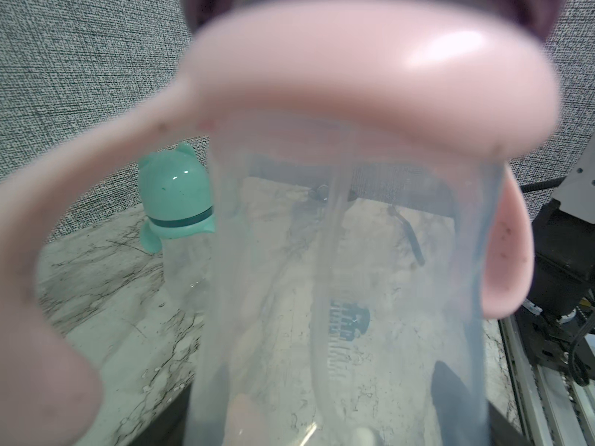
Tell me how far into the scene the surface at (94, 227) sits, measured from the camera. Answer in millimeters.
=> 493 millimeters.
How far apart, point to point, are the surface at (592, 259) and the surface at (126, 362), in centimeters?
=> 49.5 centimeters.
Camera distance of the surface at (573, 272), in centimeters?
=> 24.3 centimeters.
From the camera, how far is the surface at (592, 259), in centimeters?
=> 22.9 centimeters.
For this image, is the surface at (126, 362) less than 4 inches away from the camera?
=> Nope.
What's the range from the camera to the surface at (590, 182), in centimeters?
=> 21.3 centimeters.
